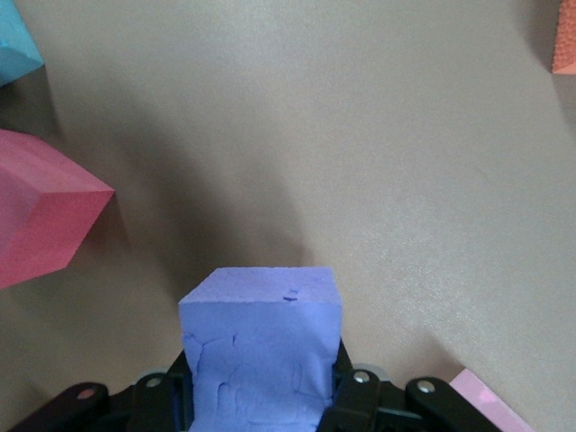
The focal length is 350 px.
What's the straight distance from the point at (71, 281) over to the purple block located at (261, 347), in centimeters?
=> 16.0
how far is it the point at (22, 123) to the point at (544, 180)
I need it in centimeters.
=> 31.3
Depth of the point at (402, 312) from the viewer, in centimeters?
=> 20.8
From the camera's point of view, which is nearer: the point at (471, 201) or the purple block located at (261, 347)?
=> purple block located at (261, 347)
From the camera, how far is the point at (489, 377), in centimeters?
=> 20.8
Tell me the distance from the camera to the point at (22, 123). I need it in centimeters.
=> 21.1
